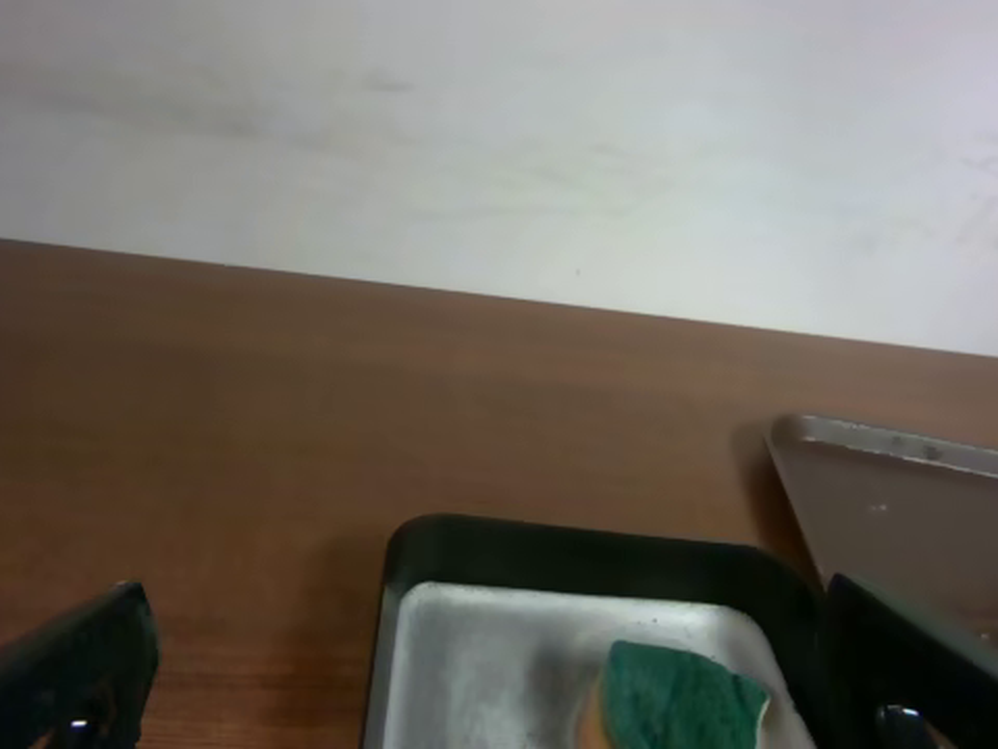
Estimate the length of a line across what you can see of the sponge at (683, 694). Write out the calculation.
Physical size ≈ 6.4 cm
Opposite edges: (603, 694), (768, 694)
Size in pixels = 768 − 603 = 165 px
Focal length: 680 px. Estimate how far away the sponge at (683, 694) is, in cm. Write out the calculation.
Distance from the camera = focal length × physical size / size in pixels = 680 × 6.4 / 165 = 26.4 cm
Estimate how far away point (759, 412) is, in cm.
51.4
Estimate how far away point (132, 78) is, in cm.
52.7
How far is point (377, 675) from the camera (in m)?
0.269
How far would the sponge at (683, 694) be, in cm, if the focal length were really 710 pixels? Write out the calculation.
Distance from the camera = focal length × physical size / size in pixels = 710 × 6.4 / 165 = 27.5 cm
